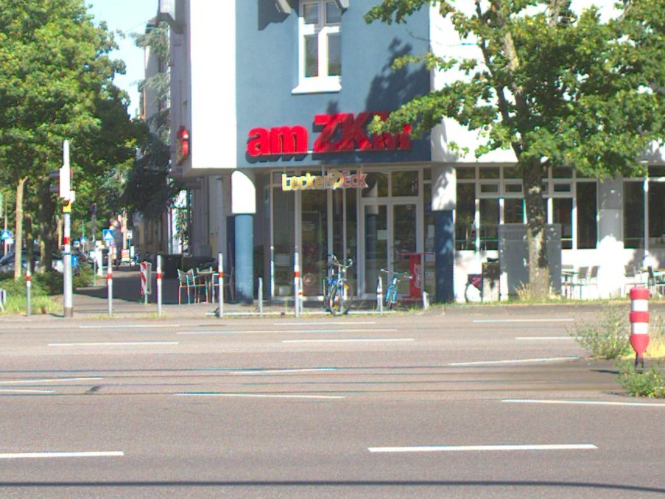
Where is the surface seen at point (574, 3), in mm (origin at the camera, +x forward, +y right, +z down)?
(43963, 4202, -4247)

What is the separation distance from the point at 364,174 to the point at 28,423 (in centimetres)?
3615

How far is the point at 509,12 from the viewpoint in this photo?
45.7m

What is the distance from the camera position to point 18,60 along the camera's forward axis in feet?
222

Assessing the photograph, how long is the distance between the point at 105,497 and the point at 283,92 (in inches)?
1663

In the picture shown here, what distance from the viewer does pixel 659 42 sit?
44445 mm

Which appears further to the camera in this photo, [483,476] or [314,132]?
[314,132]

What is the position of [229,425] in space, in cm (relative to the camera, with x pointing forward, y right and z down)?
(1816, -74, 126)

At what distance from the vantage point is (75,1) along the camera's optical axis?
6982 cm

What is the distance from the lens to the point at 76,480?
14596 millimetres

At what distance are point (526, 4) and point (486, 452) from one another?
29.6 meters

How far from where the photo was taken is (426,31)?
5314cm

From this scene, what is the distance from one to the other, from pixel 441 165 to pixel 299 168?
3659 mm

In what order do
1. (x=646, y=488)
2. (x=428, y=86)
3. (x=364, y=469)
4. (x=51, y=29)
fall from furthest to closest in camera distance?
(x=51, y=29) → (x=428, y=86) → (x=364, y=469) → (x=646, y=488)

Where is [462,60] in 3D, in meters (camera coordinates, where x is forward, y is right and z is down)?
(43.54, 2.23, -3.24)

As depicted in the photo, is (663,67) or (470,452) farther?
(663,67)

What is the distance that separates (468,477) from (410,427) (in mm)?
3322

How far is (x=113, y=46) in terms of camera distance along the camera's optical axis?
75753 mm

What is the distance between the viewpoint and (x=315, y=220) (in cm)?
6138

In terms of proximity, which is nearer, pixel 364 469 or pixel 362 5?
pixel 364 469

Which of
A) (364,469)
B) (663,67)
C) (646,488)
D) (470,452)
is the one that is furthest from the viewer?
(663,67)

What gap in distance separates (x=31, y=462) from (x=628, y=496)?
4076 millimetres

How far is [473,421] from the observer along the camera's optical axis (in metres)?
18.4
